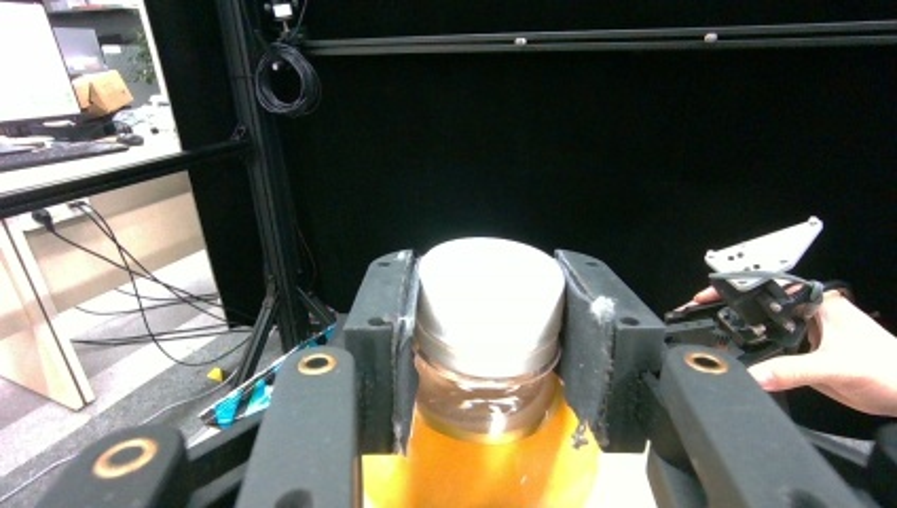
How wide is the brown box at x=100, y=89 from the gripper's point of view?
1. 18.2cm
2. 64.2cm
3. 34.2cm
1
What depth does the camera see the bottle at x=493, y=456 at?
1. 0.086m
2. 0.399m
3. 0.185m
1
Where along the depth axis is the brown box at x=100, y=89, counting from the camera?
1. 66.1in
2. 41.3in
1
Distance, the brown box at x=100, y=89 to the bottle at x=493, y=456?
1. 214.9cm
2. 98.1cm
1
